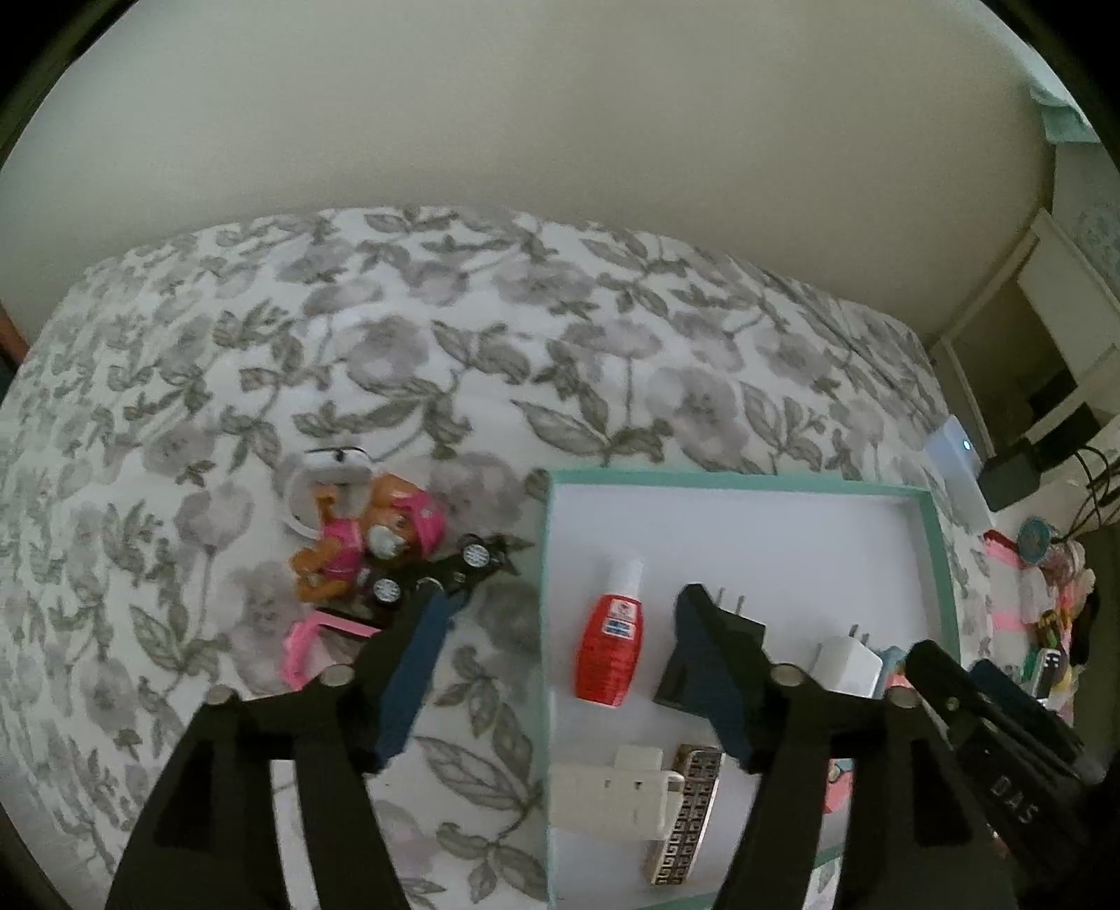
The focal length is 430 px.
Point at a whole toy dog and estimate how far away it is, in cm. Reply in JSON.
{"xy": [372, 535], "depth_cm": 17.7}
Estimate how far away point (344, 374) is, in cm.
24.7
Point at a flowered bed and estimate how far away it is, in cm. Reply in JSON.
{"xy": [455, 363], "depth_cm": 25.5}
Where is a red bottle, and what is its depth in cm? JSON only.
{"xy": [609, 647], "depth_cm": 18.1}
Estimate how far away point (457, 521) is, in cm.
22.0
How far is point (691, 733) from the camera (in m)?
0.183
